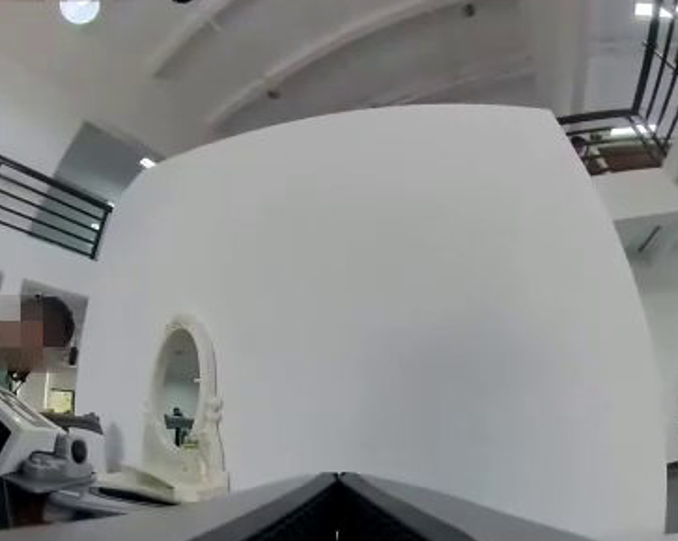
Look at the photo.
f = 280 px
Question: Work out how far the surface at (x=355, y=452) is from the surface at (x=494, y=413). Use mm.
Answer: 386

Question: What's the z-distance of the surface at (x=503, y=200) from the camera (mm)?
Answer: 780

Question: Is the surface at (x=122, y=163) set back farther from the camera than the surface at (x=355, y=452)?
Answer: Yes.

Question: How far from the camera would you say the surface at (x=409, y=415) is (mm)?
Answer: 647

